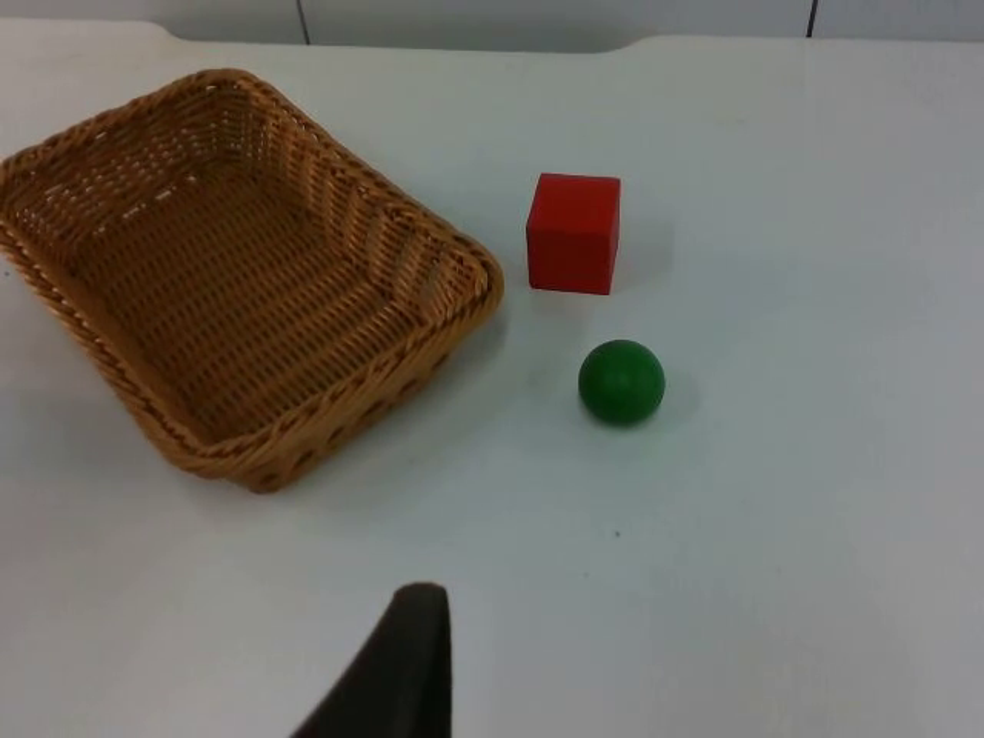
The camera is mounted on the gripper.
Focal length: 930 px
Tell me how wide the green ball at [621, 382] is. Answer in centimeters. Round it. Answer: 4cm.
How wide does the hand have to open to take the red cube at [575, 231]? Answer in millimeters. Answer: 51mm.
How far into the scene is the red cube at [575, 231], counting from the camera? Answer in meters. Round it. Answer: 0.51m.
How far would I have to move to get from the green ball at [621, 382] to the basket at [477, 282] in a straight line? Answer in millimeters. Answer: 89mm.
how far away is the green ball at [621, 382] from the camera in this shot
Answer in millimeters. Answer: 455mm.
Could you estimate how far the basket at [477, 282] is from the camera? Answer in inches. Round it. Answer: 19in.
